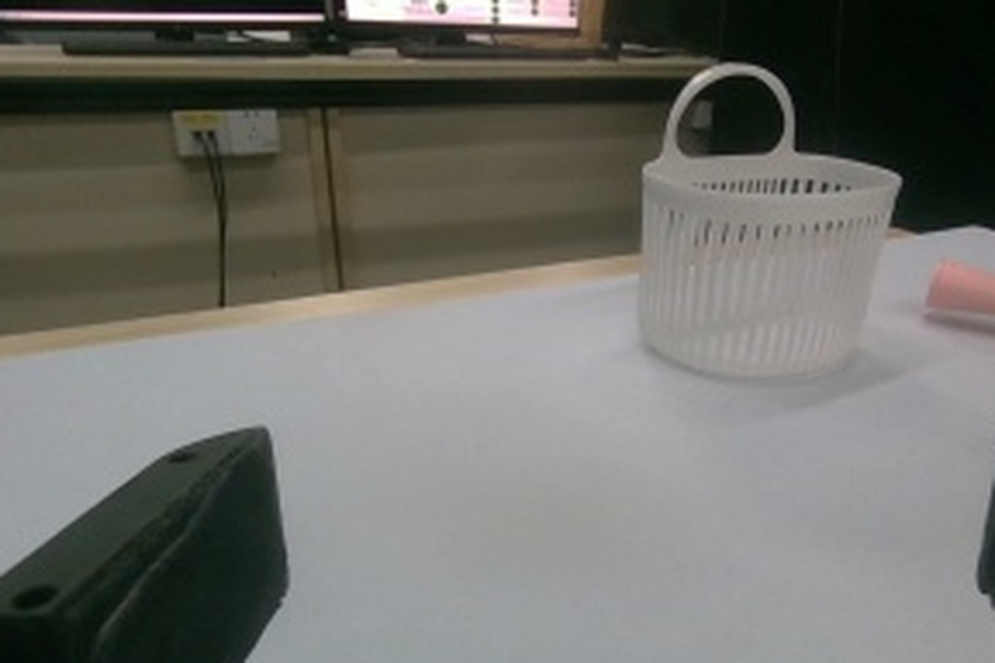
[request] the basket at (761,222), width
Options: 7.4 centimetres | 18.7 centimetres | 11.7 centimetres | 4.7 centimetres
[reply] 11.7 centimetres
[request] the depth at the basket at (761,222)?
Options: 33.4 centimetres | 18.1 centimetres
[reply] 33.4 centimetres
